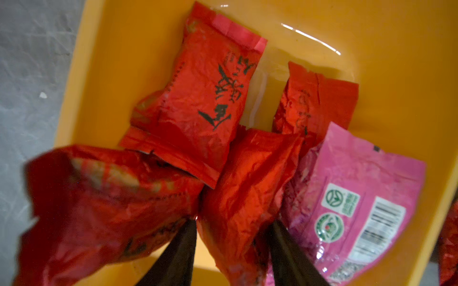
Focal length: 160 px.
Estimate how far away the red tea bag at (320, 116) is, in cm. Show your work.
Physical size ≈ 4.3 cm
Edge pixels: (279, 103), (348, 126)
Size in pixels = sqrt((348 - 279)^2 + (126 - 103)^2) = 73 px
Depth = focal length * physical size / size in pixels = 160 * 4.3 / 73 = 9.4 cm
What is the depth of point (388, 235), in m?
0.081
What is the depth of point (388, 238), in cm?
8.2
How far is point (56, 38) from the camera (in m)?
0.109
